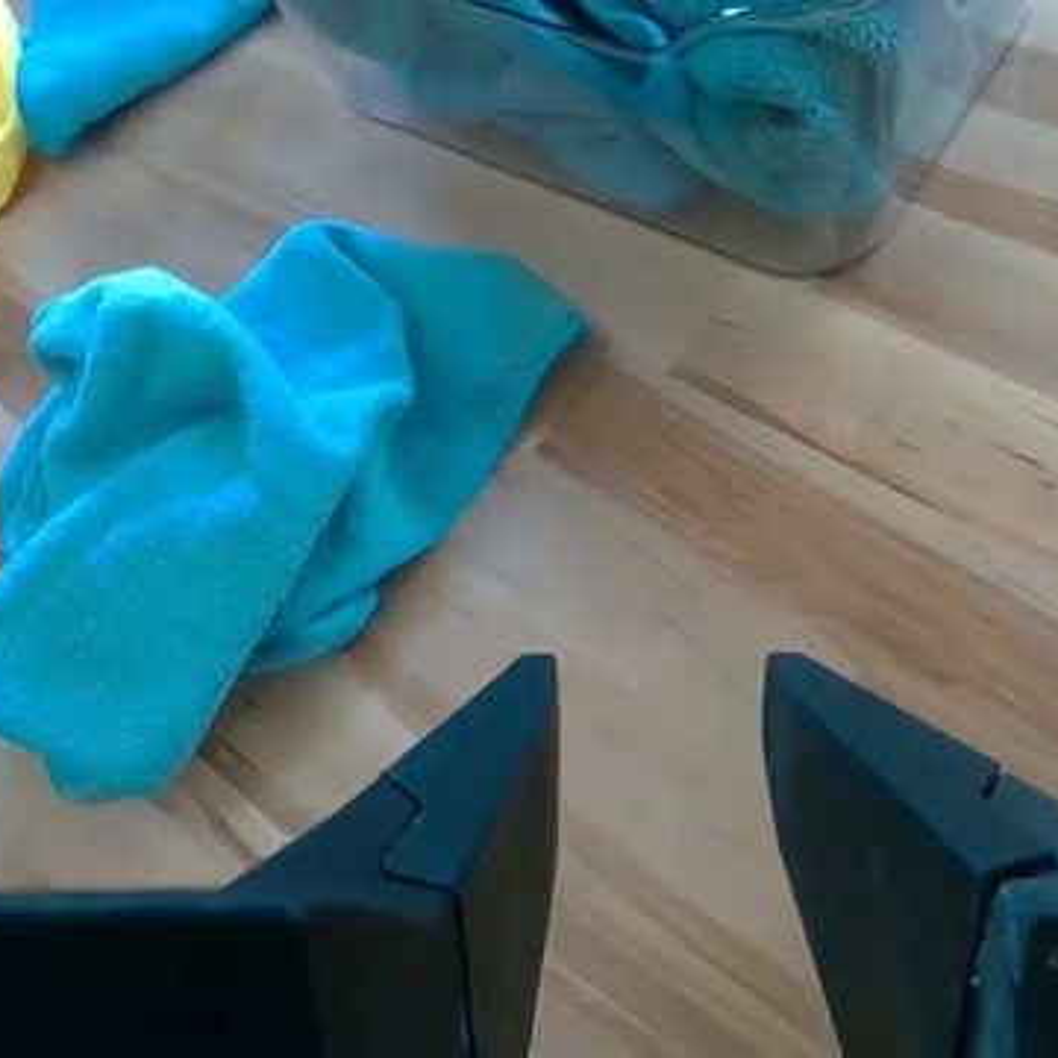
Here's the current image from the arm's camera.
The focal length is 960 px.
* **the teal towel at pixel (268, 430) width, estimated (inches):** 7.3
